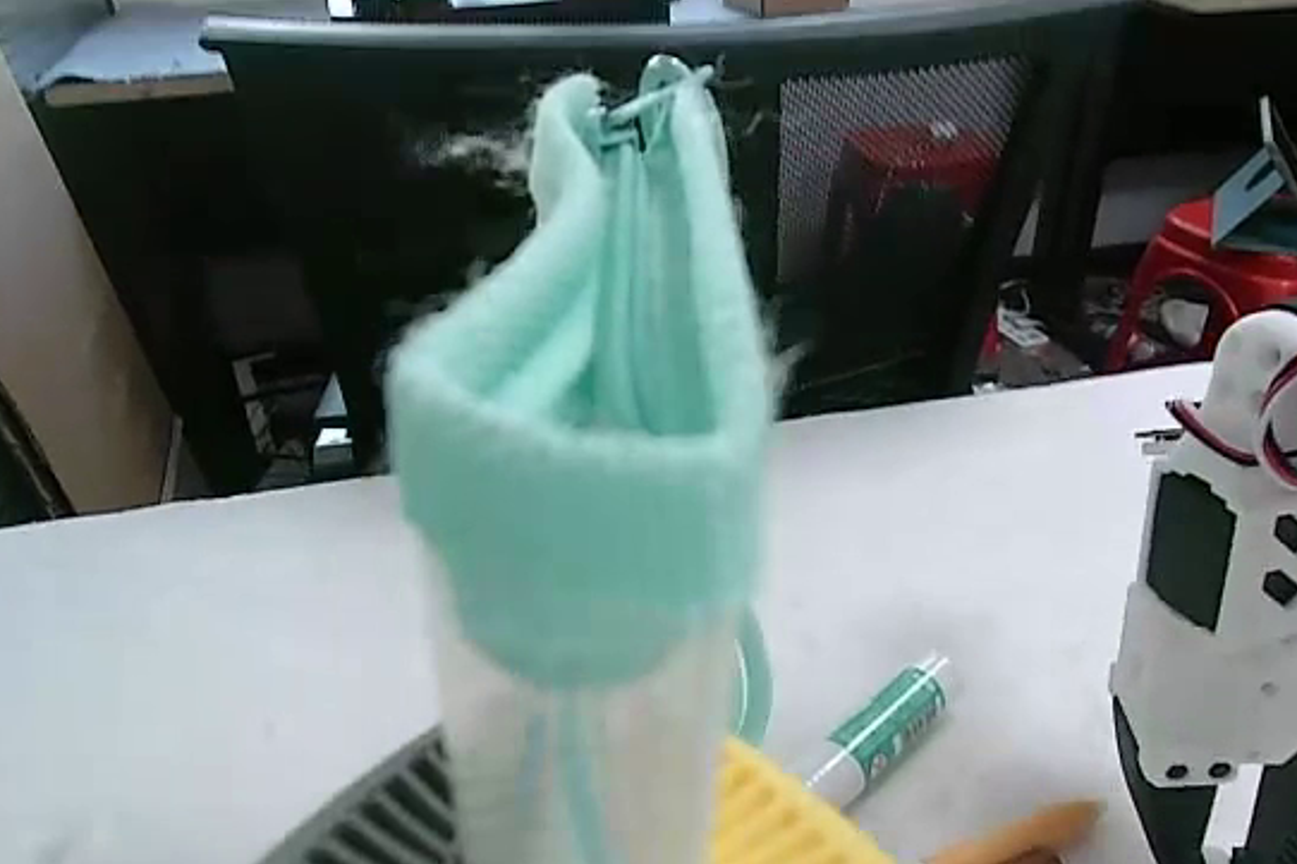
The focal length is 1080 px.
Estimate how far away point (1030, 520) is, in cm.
47.1
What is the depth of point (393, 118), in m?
0.530
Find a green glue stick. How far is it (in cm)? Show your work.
Position in the image: (865, 747)
Edges: (863, 708), (907, 752)
Span in the image = √((907 − 863)² + (752 − 708)²) = 62 px
Actual span ≈ 2.0 cm
Depth = focal length × actual span ÷ span in the image = 1080 × 2.0 ÷ 62 = 34.8 cm
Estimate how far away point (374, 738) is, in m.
0.383
